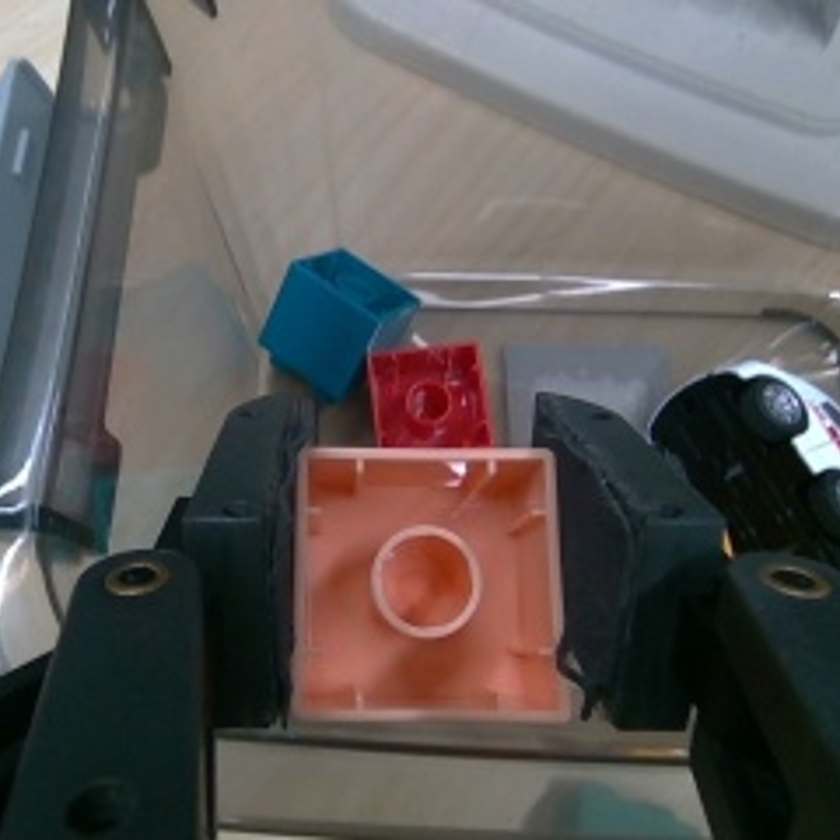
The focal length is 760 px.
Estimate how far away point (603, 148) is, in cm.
27.0
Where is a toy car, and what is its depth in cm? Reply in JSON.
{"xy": [782, 463], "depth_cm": 19.0}
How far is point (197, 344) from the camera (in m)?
0.172
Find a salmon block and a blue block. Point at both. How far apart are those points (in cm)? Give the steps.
Salmon block: pixel (428, 582), depth ≈ 9.1 cm
Blue block: pixel (341, 320), depth ≈ 21.2 cm
Gap across the image ≈ 4.9 cm
Depth gap = 21.2 - 9.1 = 12.1 cm
Distance = √(gap across the image² + depth gap²) = √(4.9² + 12.1²) = 13.1 cm
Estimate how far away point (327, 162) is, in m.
0.271
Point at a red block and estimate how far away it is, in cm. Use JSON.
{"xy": [428, 390], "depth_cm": 21.1}
